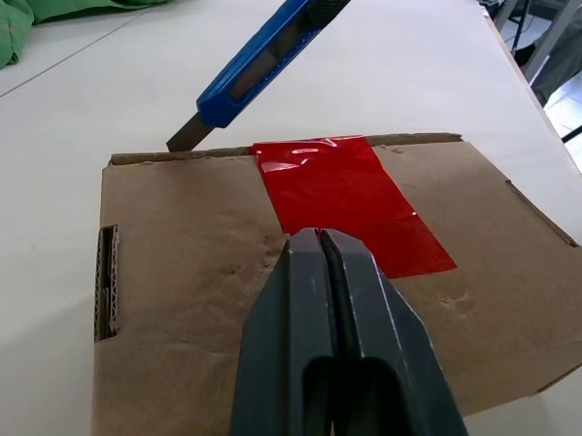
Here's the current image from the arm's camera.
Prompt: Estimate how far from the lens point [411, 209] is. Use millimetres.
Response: Around 135 mm.

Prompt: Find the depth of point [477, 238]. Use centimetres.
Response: Around 12.7 cm.

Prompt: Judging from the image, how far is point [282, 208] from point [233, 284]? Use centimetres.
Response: Around 3.5 cm.

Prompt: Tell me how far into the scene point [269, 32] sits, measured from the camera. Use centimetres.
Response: Around 12.4 cm.

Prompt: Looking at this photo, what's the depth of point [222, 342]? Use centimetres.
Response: Around 9.1 cm.

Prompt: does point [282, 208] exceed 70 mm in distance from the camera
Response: Yes.

